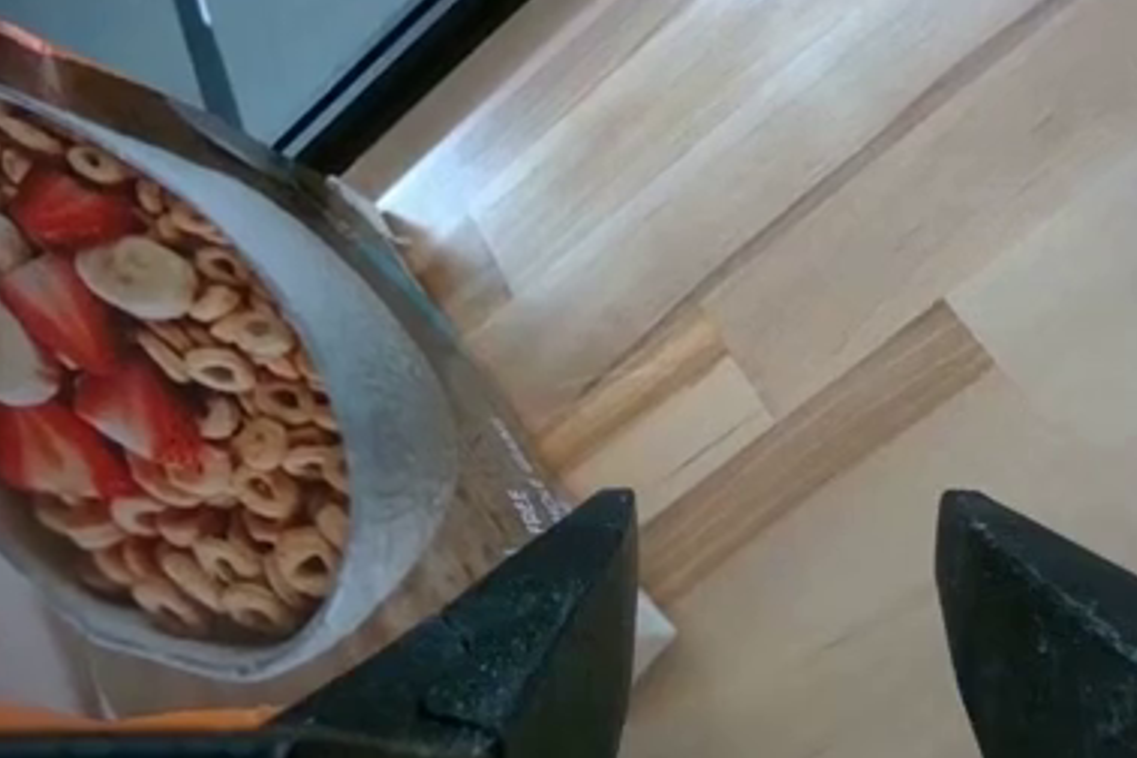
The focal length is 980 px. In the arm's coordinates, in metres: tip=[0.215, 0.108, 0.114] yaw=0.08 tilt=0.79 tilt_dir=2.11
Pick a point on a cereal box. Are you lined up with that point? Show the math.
Cereal box: at (61, 413)
Going straight down, the gripper lands at: (977, 621)
Offset right in the image ≈ -0.135 m
Offset up in the image ≈ 0.030 m
Image right, in the arm's axes = (cos(yaw), sin(yaw)) = (cos(0.08), sin(0.08)) = (0.997, 0.080)
Image up, in the arm's axes = (-sin(yaw), cos(yaw)) = (-0.080, 0.997)
Move = offset right * image right + offset up * image up = -0.135 * (0.997, 0.080) + 0.030 * (-0.080, 0.997) = (-0.137, 0.019) m
Goal = tip + move = (0.215, 0.108) + (-0.137, 0.019) = (0.078, 0.127) m
Distance to move = sqrt((-0.137)^2 + 0.019^2) = 0.138 m
Lined up (within 0.02 m)? 0.138 >= 0.02, so no
